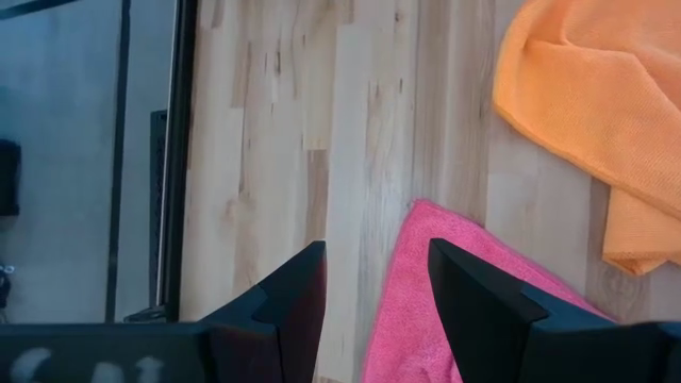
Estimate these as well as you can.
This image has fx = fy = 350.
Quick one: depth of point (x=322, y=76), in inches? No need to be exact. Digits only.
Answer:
16
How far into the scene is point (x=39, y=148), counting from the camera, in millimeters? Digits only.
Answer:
2072
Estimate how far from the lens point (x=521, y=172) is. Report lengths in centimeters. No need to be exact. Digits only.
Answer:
33
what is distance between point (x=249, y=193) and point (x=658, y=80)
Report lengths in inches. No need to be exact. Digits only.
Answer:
17
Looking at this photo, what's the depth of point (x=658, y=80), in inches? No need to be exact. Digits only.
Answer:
11
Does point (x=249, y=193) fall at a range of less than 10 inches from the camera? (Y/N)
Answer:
N
